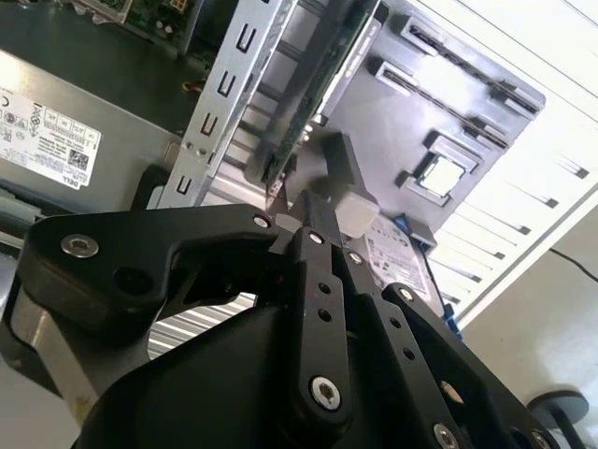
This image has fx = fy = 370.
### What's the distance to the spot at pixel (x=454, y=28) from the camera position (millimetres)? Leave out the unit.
308

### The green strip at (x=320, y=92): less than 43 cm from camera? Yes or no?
yes

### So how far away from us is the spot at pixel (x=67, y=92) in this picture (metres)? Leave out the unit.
0.190

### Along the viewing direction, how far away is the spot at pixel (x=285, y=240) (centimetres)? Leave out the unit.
12.4

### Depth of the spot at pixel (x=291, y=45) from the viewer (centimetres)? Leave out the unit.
31.8

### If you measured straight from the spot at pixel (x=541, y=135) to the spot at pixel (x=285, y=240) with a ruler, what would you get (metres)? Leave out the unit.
0.347

